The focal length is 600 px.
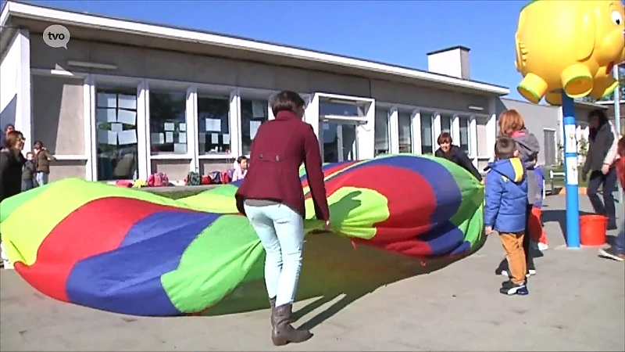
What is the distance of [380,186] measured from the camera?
6.48 meters

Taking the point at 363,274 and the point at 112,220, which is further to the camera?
the point at 363,274

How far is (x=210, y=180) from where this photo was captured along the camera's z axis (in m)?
13.9

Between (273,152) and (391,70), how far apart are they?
14.5 metres

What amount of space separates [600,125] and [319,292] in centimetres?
577

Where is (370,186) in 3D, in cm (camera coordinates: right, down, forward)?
(63, 11, 643)

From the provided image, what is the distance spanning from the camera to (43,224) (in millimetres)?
5910

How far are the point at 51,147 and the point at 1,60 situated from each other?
335cm

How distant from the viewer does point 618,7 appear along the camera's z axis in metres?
7.75

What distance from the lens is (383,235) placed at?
6078 millimetres

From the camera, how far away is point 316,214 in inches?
179

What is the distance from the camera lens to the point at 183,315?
5.07 meters

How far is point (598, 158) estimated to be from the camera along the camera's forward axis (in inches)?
360

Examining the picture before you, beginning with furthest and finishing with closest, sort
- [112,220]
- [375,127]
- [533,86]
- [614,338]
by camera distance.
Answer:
[375,127] > [533,86] > [112,220] > [614,338]

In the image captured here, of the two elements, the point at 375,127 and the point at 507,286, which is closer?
the point at 507,286

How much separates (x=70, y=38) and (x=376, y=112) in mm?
9768

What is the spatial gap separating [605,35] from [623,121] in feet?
52.5

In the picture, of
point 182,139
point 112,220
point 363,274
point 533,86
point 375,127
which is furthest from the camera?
point 375,127

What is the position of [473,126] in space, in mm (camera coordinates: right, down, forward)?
(6246, -1930, 23156)

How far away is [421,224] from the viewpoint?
6.69m

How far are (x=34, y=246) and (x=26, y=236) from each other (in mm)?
251

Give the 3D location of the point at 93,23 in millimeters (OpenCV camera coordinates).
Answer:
(-4291, -2976, 11656)

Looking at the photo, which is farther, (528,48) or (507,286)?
(528,48)
